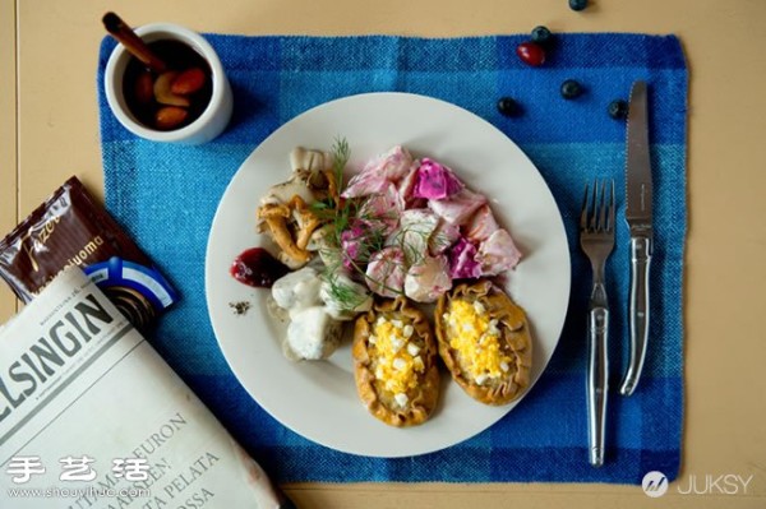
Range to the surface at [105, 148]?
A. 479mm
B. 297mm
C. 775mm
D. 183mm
C
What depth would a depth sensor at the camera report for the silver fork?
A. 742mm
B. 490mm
A
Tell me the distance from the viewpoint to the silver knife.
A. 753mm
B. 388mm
A
